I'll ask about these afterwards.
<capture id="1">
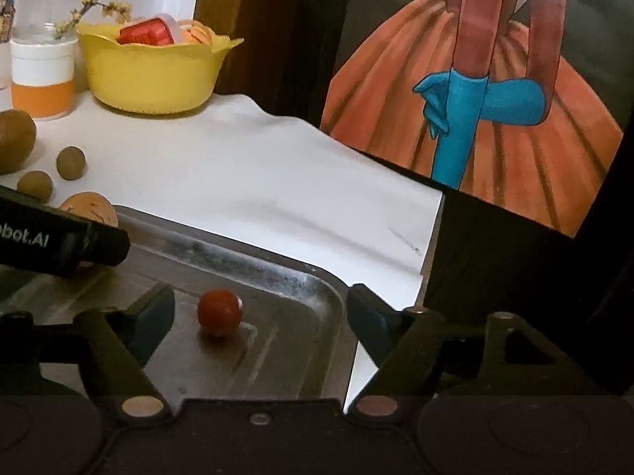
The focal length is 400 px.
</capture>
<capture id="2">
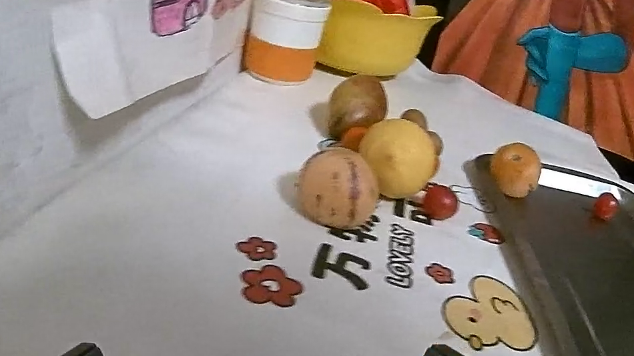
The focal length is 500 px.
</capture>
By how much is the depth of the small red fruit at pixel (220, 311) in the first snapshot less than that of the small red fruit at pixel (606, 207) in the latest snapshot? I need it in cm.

17.5 cm

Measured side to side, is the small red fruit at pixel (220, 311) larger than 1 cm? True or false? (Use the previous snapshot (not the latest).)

true

